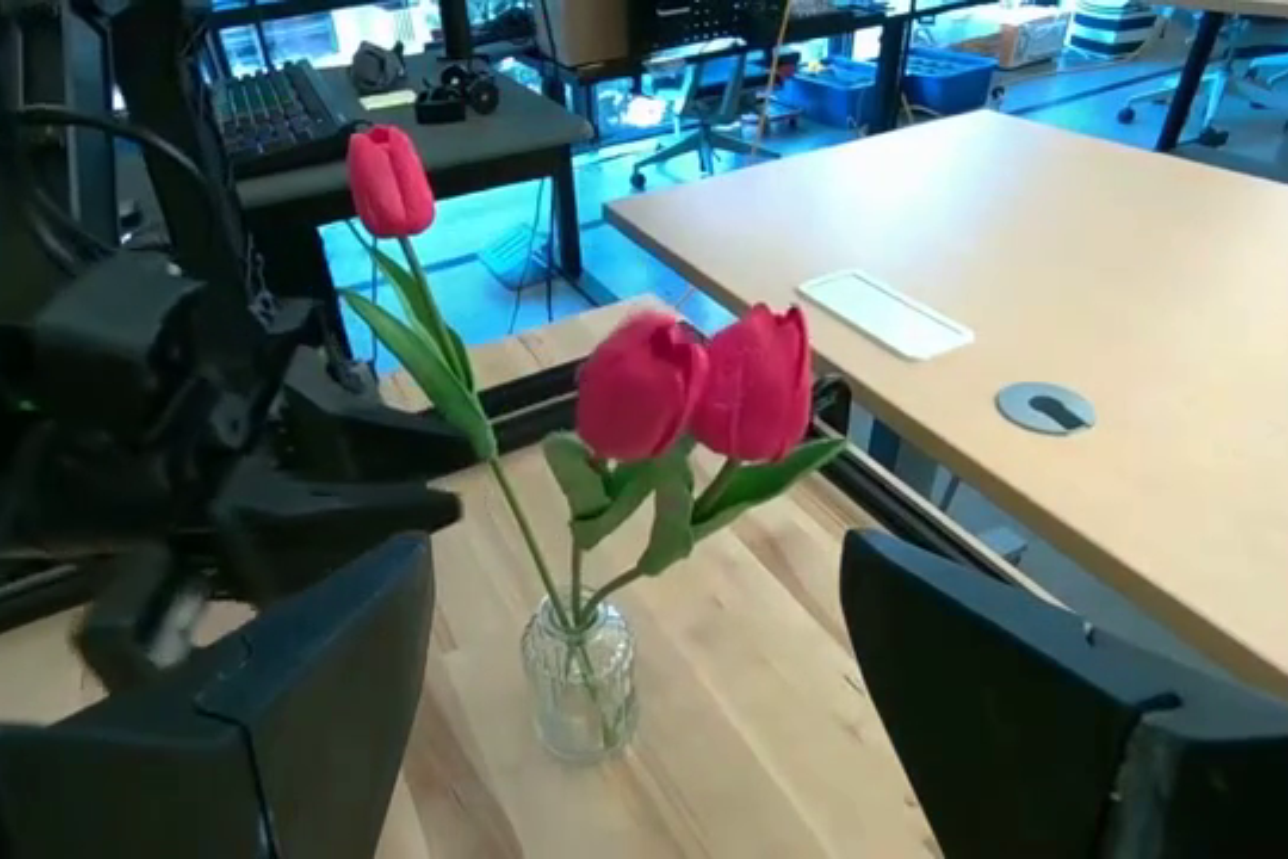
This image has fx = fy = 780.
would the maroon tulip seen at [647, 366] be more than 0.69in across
yes

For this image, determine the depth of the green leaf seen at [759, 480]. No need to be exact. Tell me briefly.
Depth: 10in.

